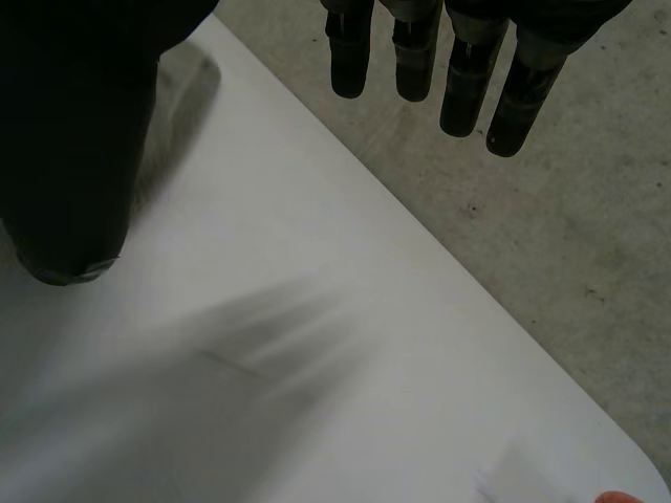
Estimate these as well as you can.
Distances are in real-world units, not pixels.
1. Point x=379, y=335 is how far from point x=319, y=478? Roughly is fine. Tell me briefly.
My estimate is 6 inches.
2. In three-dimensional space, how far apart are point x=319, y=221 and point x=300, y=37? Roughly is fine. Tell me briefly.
About 19 inches apart.
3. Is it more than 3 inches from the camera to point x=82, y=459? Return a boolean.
True
